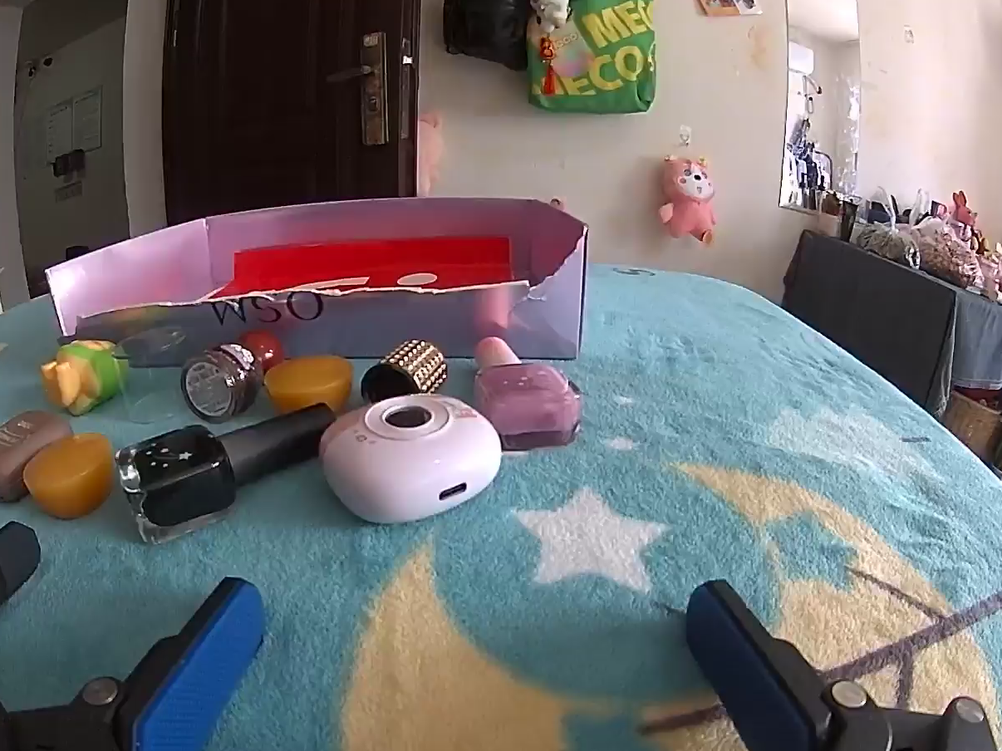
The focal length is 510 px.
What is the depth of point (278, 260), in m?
0.409
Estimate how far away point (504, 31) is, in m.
0.888
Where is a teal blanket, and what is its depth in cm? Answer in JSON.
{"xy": [471, 735], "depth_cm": 8.4}
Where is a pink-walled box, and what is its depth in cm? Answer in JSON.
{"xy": [139, 289], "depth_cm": 31.0}
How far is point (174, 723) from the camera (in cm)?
6.3
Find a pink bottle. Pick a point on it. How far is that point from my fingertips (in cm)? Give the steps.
Where the fingertips would meet: pixel (479, 580), depth: about 12.9 cm
Pink bottle: pixel (531, 401), depth: about 17.0 cm
Forward = object depth - fingertip depth = 17.0 - 12.9 = 4.1 cm
Right of the fingertips: about 1.8 cm
Down from the fingertips: about -4.9 cm
Total distance = sqrt(forward^2 + right^2 + down^2) = sqrt(4.1^2 + 1.8^2 + (-4.9)^2) = 6.6 cm
